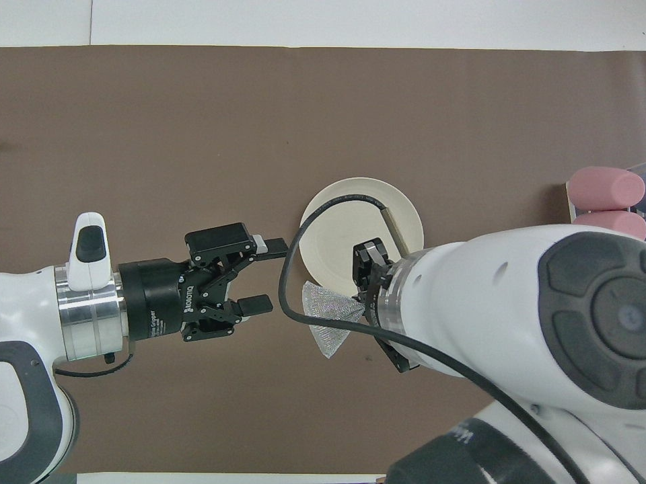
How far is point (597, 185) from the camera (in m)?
0.745
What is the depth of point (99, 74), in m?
0.889
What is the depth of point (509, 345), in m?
0.194
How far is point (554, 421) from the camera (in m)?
0.224
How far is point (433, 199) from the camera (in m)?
0.871
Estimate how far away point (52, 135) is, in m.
0.880
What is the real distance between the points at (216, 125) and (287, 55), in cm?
19.5
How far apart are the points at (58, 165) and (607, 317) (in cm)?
90.6
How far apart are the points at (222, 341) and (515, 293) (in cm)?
69.5
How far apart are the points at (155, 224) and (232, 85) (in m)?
0.306
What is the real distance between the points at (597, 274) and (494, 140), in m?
0.780
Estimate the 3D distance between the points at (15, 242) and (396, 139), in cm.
73.8
